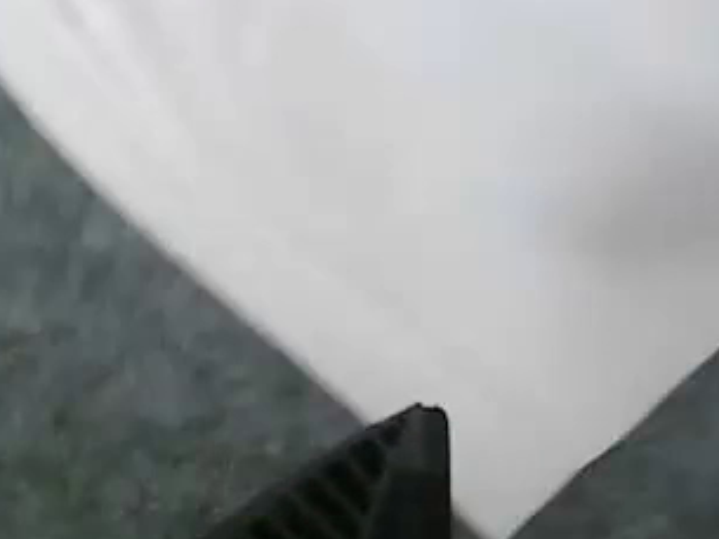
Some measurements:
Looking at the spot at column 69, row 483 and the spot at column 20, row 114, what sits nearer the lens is the spot at column 20, row 114.
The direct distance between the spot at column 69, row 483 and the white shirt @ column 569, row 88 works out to 10 cm.
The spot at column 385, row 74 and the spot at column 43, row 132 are 5 cm apart.
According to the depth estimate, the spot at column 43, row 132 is 15 cm from the camera.
